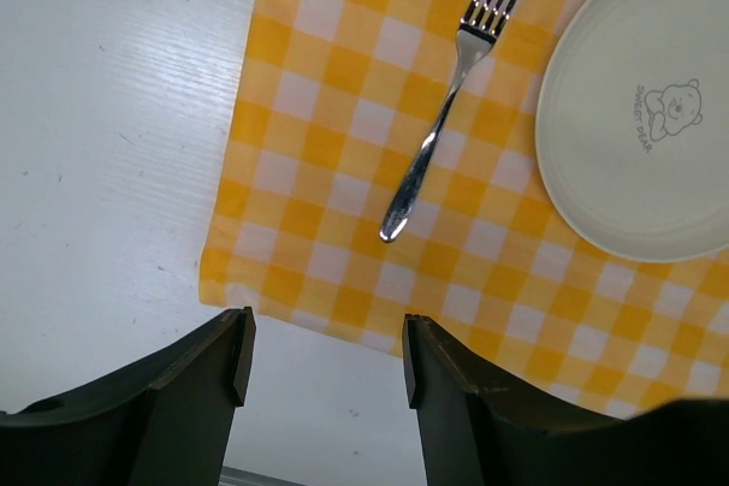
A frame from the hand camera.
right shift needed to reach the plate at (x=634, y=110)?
yes

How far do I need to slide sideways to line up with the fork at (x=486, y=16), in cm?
Just about 9.3 cm right.

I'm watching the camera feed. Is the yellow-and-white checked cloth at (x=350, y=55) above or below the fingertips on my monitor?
The yellow-and-white checked cloth at (x=350, y=55) appears above the fingertips in the picture.

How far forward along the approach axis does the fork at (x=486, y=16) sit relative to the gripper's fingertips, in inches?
I'd say 9.0 in.

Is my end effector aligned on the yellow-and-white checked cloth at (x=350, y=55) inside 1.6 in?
yes

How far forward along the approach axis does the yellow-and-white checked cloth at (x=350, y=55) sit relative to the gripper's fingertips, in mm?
214 mm along the approach axis.

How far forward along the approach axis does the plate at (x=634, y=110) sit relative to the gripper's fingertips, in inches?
It's 7.9 in.

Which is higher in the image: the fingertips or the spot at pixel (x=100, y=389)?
The fingertips are higher in the image.

